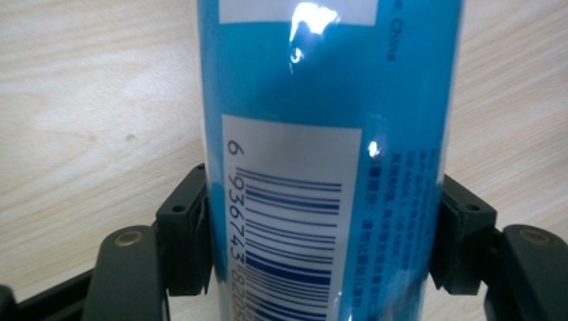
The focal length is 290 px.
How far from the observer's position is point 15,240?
11.7 centimetres

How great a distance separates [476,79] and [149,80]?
16.9 cm

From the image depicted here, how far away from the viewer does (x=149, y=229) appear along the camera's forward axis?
0.069 meters

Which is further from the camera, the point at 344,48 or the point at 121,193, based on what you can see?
the point at 121,193

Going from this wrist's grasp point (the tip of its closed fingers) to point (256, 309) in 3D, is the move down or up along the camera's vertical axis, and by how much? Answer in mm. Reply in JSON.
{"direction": "down", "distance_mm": 26}

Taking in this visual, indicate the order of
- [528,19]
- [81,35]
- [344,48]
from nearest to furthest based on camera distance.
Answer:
[344,48], [81,35], [528,19]

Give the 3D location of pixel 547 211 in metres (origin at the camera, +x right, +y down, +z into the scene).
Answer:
(0.170, 0.033, 0.187)

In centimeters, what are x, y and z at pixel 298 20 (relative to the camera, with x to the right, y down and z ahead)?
(0.2, -2.4, 5.0)

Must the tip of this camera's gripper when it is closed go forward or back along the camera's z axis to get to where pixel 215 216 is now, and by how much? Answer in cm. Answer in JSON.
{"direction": "back", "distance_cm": 4.3}

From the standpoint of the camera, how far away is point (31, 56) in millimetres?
110

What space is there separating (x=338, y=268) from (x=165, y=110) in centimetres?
10.0

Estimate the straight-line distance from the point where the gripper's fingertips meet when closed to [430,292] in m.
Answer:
0.121

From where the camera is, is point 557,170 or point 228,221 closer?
point 228,221

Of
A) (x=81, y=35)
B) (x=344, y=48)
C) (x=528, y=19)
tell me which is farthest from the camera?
(x=528, y=19)

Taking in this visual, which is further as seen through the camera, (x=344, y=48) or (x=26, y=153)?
(x=26, y=153)

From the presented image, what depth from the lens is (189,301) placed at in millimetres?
134

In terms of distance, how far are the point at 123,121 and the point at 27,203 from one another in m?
0.050

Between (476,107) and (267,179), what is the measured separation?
6.21 inches

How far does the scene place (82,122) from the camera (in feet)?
0.385

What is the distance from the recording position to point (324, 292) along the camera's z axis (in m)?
0.061

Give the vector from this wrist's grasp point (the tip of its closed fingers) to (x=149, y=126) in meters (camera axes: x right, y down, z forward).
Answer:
(-0.067, -0.022, 0.010)

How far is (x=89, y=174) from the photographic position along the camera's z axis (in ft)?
0.395

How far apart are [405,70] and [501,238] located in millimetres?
45

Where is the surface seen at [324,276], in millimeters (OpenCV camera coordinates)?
(8, 24, 60)

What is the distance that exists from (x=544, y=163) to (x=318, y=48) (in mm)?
206

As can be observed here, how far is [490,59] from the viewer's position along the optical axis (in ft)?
0.533

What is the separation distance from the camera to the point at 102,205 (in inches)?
4.85
